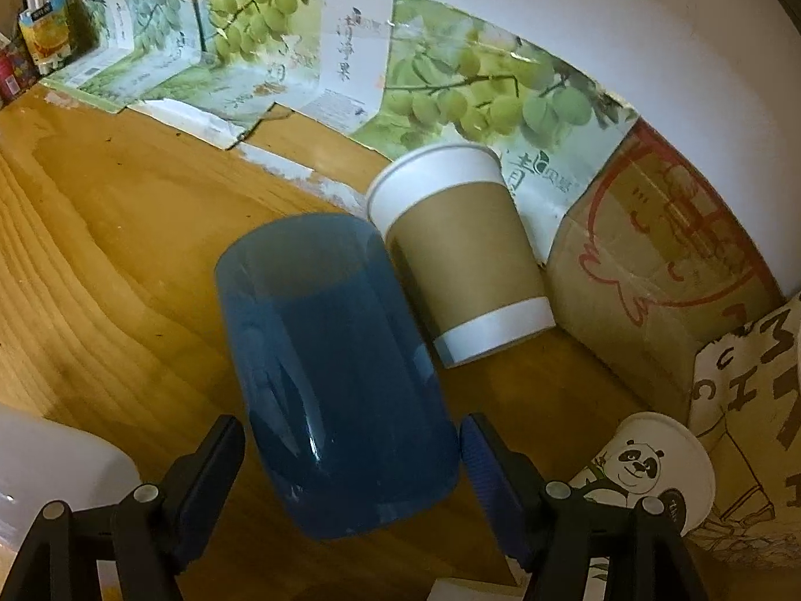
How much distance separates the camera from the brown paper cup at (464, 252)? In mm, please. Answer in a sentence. The z-distance from the camera to the brown paper cup at (464, 252) is 127 mm.
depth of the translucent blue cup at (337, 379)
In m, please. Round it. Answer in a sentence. The camera sees the translucent blue cup at (337, 379) at a depth of 0.10 m.
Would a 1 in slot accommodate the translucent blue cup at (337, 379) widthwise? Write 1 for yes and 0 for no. 0
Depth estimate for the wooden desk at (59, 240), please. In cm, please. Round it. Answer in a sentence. The z-distance from the camera to the wooden desk at (59, 240) is 18 cm.
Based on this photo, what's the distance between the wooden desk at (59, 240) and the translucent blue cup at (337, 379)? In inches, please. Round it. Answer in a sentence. Measured point to point, the wooden desk at (59, 240) and the translucent blue cup at (337, 379) are 9 in apart.
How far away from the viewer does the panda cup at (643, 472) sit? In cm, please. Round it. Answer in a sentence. Along the camera's viewing axis, the panda cup at (643, 472) is 10 cm out.
